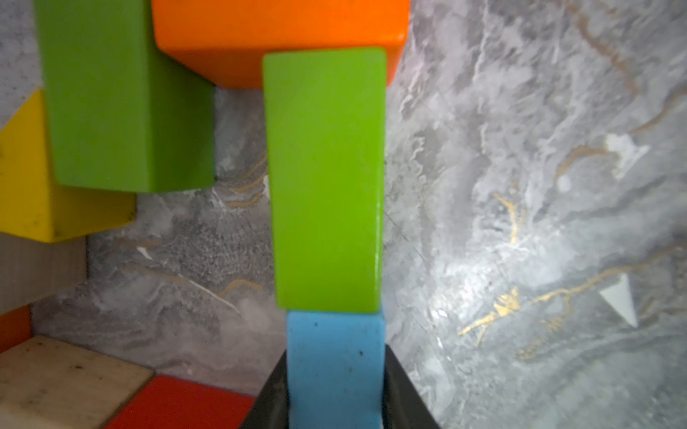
### Is the red block at [173, 404] on the left or right of the gripper as seen in the photo? Answer in a sentence.
I'd say left.

### Is the scuffed plain tan block at [65, 386] on the left or right of the gripper as seen in the photo? Answer in a sentence.
I'd say left.

### how far from the light blue block at [335, 343] are the gripper tips right now
Answer in centimetres. Answer in a sentence.
Distance is 3.2 cm.

